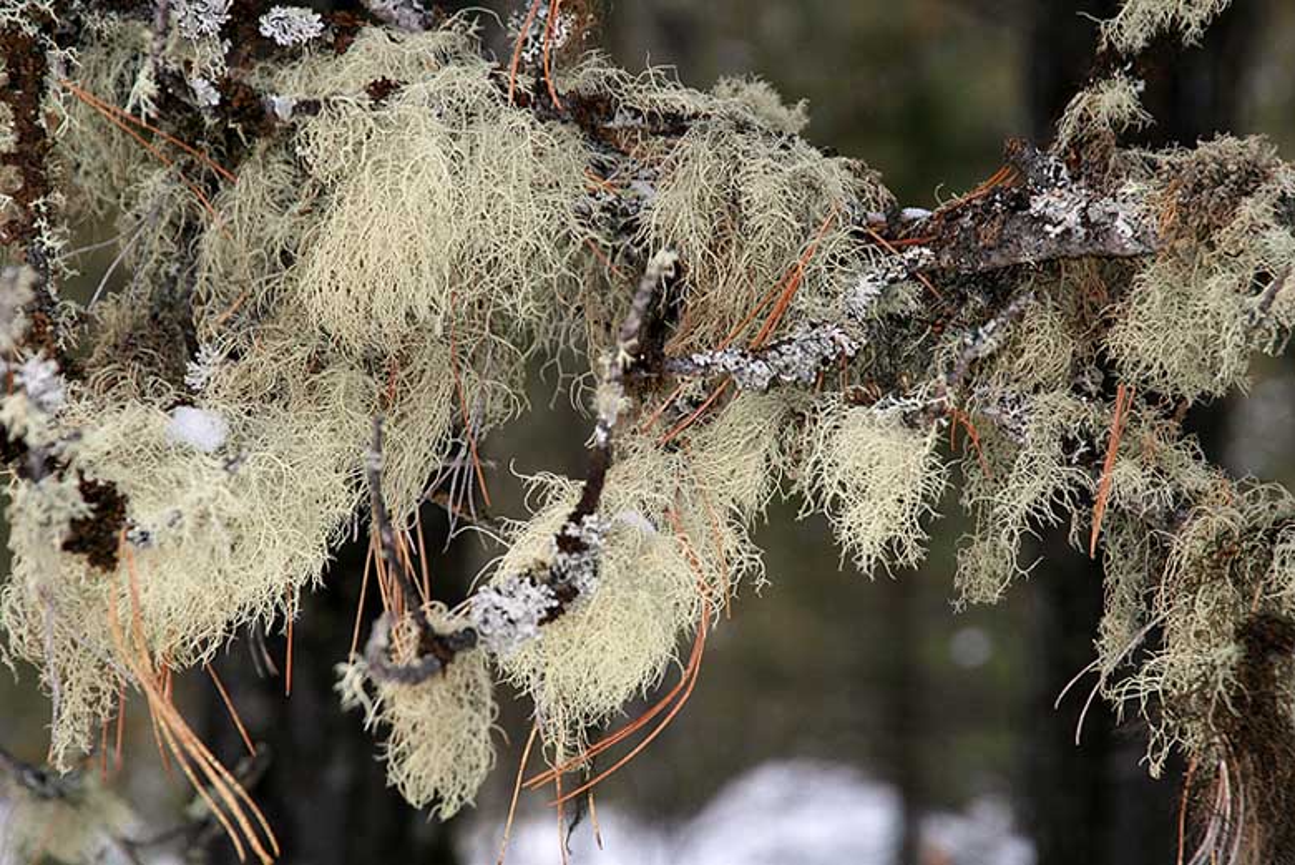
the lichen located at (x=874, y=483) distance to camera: 44.4 centimetres
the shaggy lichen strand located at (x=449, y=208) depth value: 44.6 centimetres
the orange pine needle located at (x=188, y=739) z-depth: 43.0 centimetres
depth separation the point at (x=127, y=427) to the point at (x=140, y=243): 7.1 centimetres
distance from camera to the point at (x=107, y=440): 41.9 centimetres
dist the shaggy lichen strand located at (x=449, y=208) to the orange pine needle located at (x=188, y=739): 14.3 centimetres
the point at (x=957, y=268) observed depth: 45.5 centimetres
